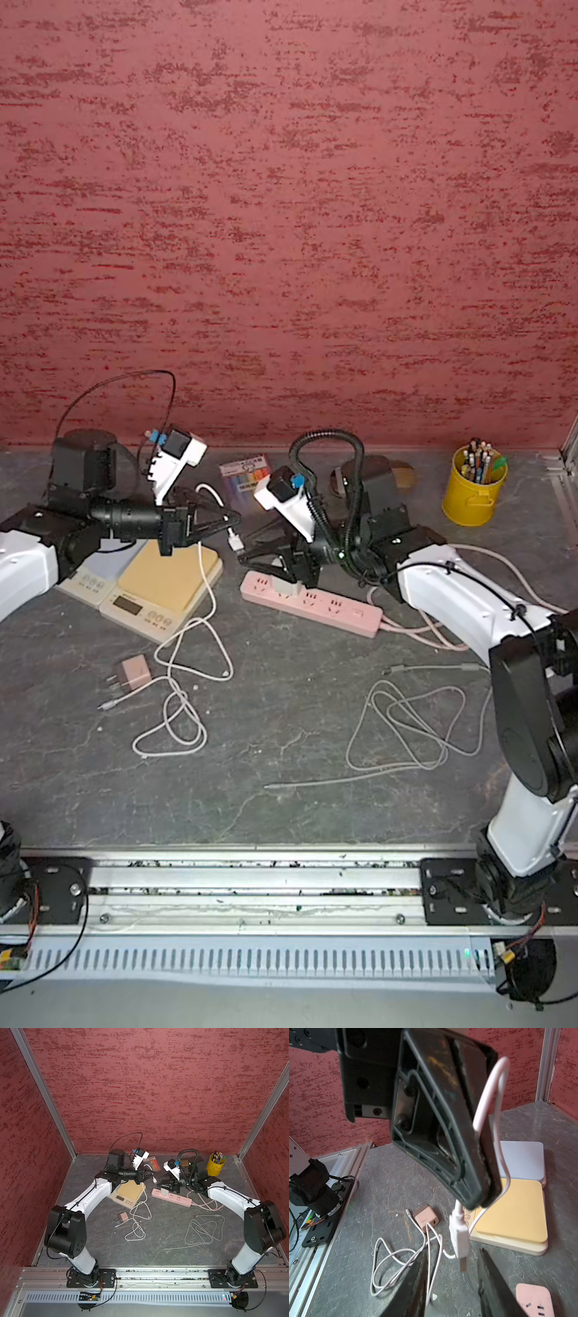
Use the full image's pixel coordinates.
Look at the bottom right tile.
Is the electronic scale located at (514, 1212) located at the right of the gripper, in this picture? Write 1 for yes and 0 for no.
1

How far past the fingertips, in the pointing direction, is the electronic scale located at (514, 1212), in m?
0.176 metres

